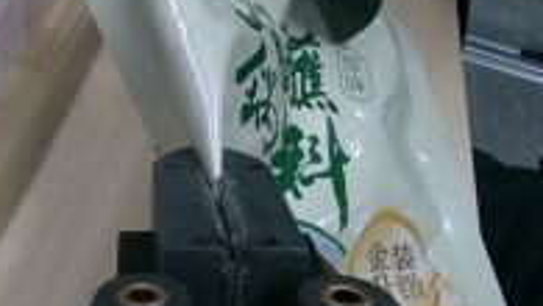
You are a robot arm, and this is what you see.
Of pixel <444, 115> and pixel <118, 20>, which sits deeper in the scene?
pixel <444, 115>
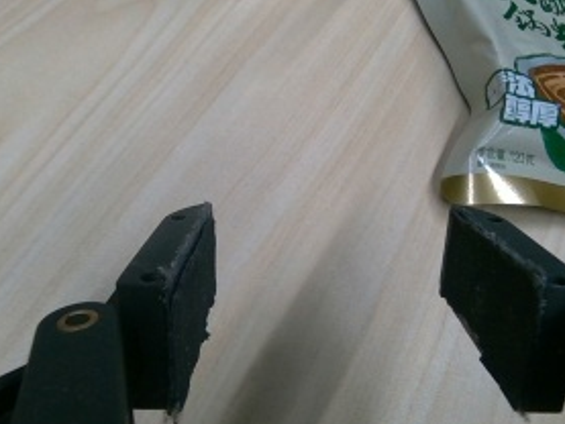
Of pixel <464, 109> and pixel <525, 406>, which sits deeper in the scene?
pixel <464, 109>
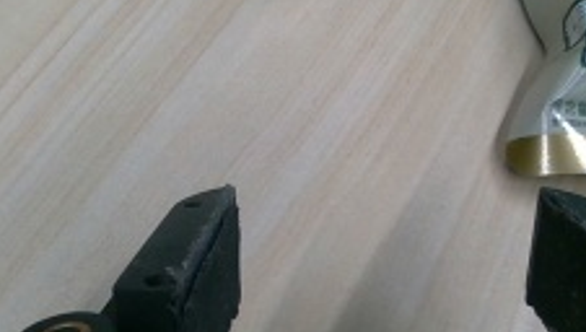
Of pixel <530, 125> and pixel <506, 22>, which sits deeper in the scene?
pixel <506, 22>
